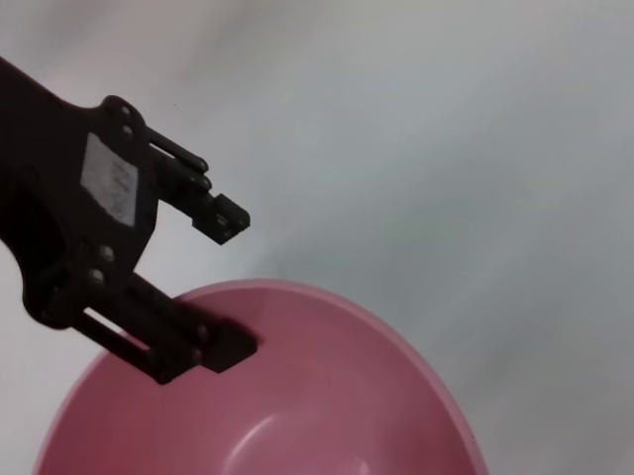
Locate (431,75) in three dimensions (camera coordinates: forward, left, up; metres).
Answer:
(0.368, -0.078, 0.093)

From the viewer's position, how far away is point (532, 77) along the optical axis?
0.35 m

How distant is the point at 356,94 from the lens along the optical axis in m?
0.38

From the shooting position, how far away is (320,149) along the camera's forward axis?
377 millimetres

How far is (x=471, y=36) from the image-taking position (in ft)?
1.20

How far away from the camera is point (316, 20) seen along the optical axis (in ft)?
1.29

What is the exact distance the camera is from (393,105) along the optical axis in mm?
371

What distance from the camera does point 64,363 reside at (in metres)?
0.40

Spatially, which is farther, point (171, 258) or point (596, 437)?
point (171, 258)

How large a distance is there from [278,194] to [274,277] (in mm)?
52

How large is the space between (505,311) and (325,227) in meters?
0.11

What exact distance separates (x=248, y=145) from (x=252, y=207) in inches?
1.57

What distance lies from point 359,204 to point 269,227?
57 mm

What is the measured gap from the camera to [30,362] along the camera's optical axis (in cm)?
40.4

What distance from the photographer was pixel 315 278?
0.37 m

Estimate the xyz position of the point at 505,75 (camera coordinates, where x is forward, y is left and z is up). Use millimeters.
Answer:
(356, -118, 90)

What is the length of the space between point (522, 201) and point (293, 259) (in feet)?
0.44

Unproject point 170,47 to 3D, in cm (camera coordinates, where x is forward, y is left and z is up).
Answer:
(41.6, 8.7, 12.4)

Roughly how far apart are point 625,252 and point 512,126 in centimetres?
9.0
